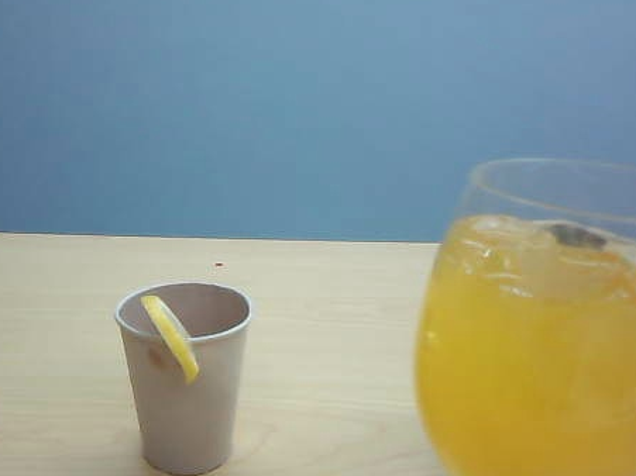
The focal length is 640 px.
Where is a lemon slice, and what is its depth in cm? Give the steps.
Location: (174, 333)
Edges: (151, 294), (196, 376)
Apparent size = √((196 - 151)² + (376 - 294)²) = 94 px
Physical size ≈ 4.4 cm
Distance from the camera = focal length × physical size / apparent size = 640 × 4.4 / 94 = 30.0 cm
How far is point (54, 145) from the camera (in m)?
0.695
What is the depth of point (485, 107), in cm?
68.3
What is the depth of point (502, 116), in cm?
68.7
